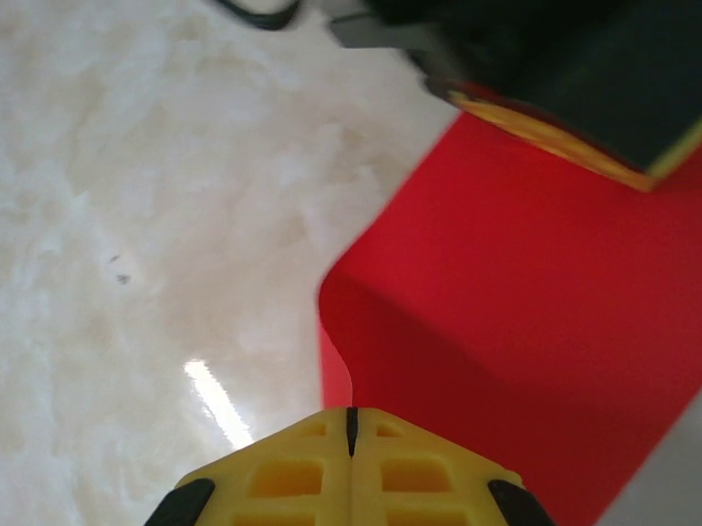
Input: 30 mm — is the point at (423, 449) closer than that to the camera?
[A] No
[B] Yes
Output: A
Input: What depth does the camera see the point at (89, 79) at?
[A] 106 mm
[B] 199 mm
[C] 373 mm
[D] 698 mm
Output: B
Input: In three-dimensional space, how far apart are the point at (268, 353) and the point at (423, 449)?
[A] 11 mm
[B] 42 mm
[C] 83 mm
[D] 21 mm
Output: C
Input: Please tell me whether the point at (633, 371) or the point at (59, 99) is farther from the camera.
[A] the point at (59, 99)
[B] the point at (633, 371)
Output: A
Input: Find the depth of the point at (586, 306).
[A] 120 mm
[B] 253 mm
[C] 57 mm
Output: A
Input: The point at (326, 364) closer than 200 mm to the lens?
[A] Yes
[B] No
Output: A
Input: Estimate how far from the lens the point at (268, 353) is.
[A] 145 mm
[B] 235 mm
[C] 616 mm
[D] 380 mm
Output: A
